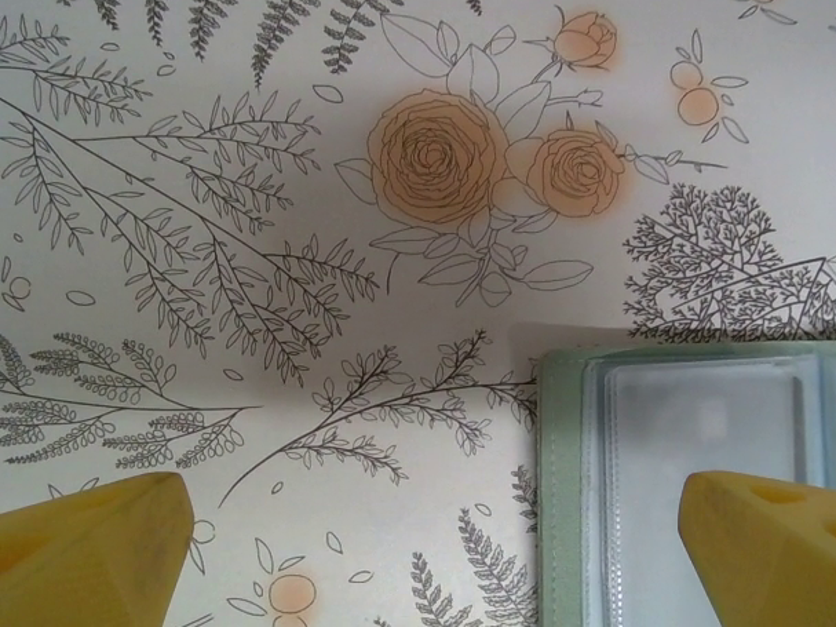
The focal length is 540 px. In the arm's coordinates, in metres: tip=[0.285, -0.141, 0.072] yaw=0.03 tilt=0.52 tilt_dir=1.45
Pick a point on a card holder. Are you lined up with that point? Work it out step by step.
Card holder: pixel (638, 419)
Spot straight below the gripper: (436, 432)
Gap right in the image ≈ 0.058 m
Gap up in the image ≈ 0.002 m
Image right, in the arm's axes = (cos(yaw), sin(yaw)) = (cos(0.03), sin(0.03)) = (1.000, 0.030)
Image up, in the arm's axes = (-sin(yaw), cos(yaw)) = (-0.030, 1.000)
Move = gap right × image right + gap up × image up = 0.058 × (1.000, 0.030) + 0.002 × (-0.030, 1.000) = (0.058, 0.004) m
Target = tip + move = (0.285, -0.141) + (0.058, 0.004) = (0.343, -0.137) m
Distance to move = √(0.058² + 0.004²) = 0.058 m
Lined up (within 0.02 m)? 0.058 ≥ 0.02, so no
